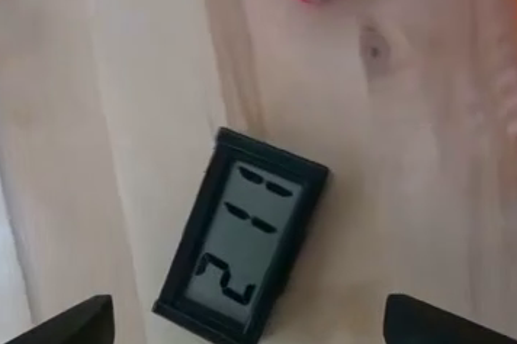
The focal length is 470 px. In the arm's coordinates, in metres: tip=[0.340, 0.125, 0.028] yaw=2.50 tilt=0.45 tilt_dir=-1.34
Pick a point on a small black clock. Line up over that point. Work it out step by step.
Small black clock: at (240, 243)
Going straight down, the gripper lands at: (281, 287)
Error right in the image ≈ -0.012 m
Error up in the image ≈ 0.014 m
Image right, in the arm's axes = (cos(yaw), sin(yaw)) = (cos(2.50), sin(2.50)) = (-0.801, 0.598)
Image up, in the arm's axes = (-sin(yaw), cos(yaw)) = (-0.598, -0.801)
Move = error right × image right + error up × image up = -0.012 × (-0.801, 0.598) + 0.014 × (-0.598, -0.801) = (0.001, -0.018) m
New position = tip + move = (0.340, 0.125) + (0.001, -0.018) = (0.341, 0.107) m
Length of the move = √(0.001² + (-0.018)²) = 0.018 m
Lined up to begin with (within 0.02 m)? 0.018 < 0.02, so yes
